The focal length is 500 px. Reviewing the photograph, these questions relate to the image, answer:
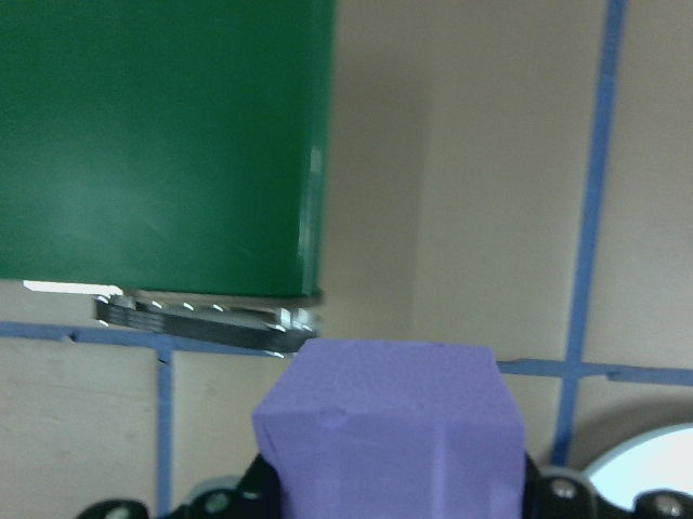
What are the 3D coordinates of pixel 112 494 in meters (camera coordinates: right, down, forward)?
(-0.154, 0.152, 0.321)

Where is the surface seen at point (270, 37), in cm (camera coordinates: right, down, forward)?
(-3.4, -9.4, 21.1)

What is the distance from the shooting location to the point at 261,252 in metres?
0.222

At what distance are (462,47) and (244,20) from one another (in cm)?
12.1

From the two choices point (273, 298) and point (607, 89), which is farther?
point (607, 89)

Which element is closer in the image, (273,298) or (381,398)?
(381,398)

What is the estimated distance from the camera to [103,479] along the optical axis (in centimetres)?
31.9

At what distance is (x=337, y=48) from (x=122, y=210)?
14.2cm

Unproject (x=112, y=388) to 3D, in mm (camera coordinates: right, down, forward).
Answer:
(-148, 81, 309)

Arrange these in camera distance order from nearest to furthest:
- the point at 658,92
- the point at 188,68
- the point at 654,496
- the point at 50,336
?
the point at 654,496, the point at 188,68, the point at 658,92, the point at 50,336

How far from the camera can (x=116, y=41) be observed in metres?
0.213

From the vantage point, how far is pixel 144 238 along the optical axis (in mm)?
224

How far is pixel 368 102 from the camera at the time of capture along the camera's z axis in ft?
0.907

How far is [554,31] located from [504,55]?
0.029 metres

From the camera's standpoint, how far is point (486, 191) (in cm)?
28.0

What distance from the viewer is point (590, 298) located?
0.286 metres

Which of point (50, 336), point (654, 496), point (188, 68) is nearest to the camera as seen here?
point (654, 496)

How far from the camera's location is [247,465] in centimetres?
31.2

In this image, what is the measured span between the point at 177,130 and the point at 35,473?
0.256 metres

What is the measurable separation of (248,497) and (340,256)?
19.0 centimetres

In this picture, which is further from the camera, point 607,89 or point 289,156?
point 607,89

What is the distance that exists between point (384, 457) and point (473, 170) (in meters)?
0.199

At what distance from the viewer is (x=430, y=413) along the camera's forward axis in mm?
114
